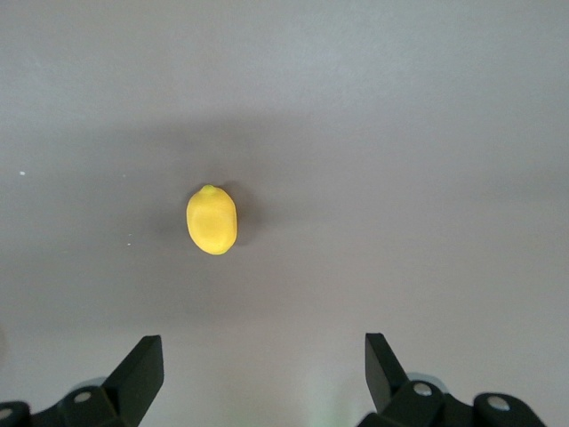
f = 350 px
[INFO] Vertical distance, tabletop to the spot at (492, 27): 0.000 meters
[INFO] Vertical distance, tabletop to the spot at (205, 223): 0.053 meters
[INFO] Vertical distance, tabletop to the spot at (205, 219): 0.053 meters
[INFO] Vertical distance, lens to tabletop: 0.440 meters
